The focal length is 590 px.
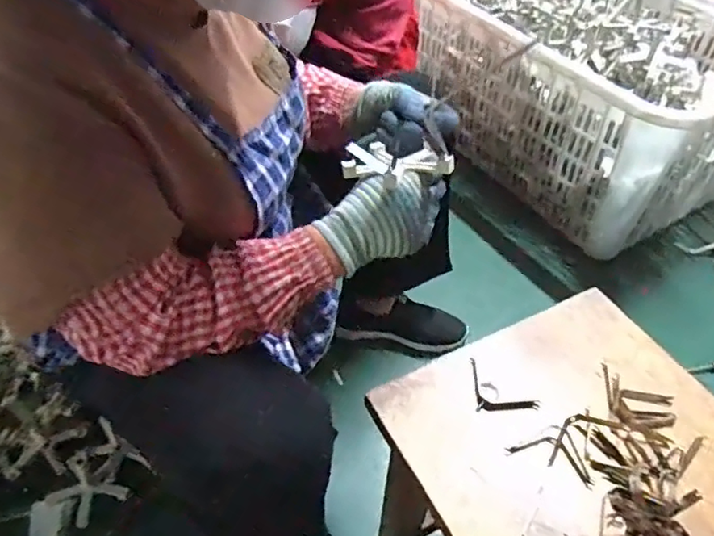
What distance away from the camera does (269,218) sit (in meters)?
0.591

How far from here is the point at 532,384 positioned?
54.9 centimetres

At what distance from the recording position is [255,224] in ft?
1.895

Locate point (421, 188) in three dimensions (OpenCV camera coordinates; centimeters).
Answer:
(6.4, -7.9, 57.4)

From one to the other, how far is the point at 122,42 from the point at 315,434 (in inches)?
26.46

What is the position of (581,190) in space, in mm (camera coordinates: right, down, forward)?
(457, -158, 1167)

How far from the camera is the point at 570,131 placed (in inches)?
43.75

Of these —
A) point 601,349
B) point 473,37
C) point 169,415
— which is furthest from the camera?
point 473,37

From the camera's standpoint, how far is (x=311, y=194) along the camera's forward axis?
2.604ft

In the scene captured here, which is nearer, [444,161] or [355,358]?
[444,161]

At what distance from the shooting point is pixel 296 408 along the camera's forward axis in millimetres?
958

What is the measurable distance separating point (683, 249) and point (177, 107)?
119.1 cm

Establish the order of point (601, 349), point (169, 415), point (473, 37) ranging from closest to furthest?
1. point (601, 349)
2. point (169, 415)
3. point (473, 37)

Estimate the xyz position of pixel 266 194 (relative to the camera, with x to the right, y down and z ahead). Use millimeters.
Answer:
(-88, -73, 577)

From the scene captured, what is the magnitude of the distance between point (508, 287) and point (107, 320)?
34.74 inches

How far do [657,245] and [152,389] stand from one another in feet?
3.560

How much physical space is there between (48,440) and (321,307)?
16.74 inches

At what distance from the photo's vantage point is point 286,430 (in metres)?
0.933

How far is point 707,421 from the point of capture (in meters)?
0.529

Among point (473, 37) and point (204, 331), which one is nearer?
point (204, 331)

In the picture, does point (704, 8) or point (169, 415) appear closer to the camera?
point (169, 415)

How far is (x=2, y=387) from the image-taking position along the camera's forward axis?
2.920 ft

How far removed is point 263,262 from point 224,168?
0.092m
